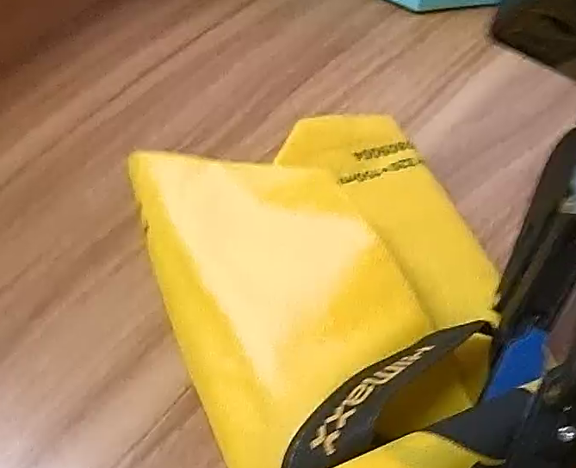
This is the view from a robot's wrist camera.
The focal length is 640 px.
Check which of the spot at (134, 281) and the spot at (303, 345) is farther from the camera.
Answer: spot at (134, 281)
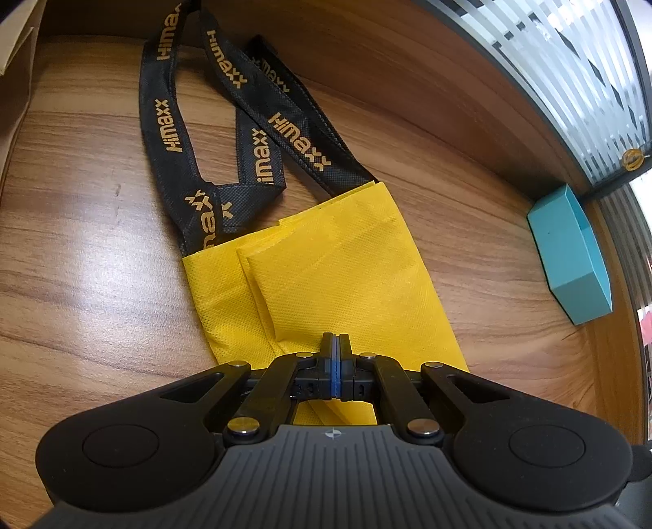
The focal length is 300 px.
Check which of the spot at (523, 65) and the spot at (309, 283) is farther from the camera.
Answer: spot at (523, 65)
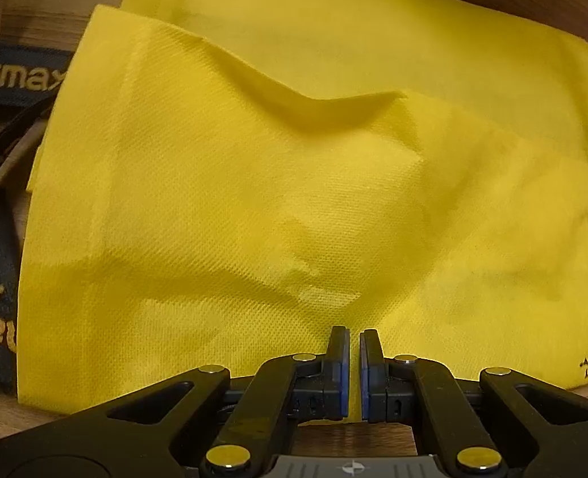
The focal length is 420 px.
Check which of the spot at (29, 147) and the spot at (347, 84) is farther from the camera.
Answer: spot at (347, 84)
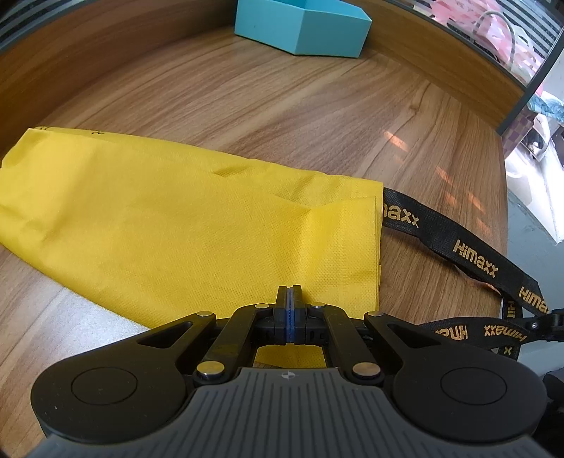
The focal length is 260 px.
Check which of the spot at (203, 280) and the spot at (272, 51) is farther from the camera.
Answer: spot at (272, 51)
